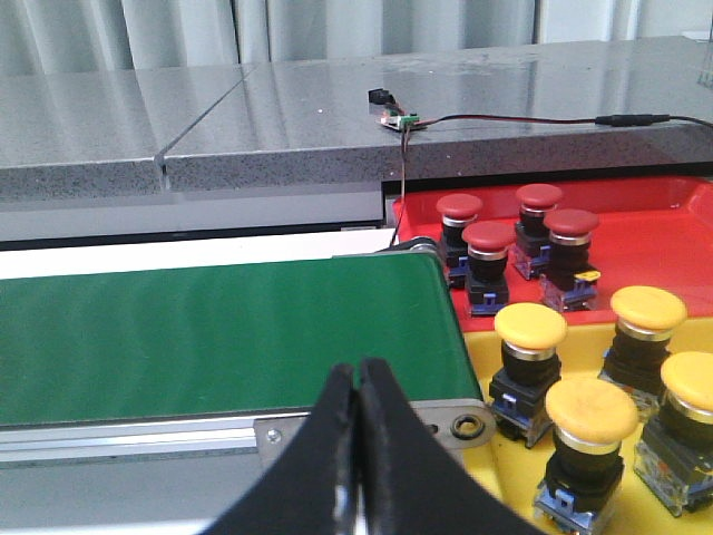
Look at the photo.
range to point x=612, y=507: 26.6cm.
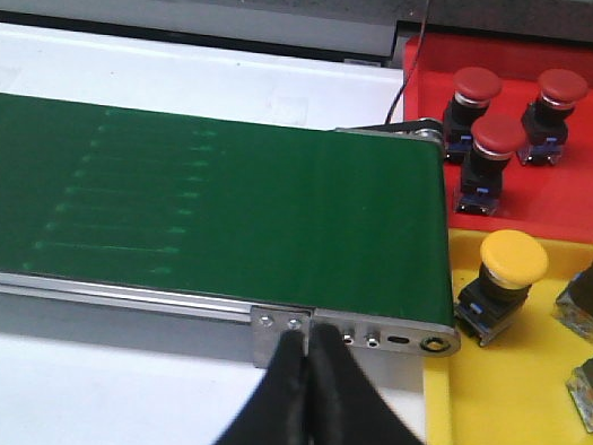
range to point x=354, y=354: 36.3cm.
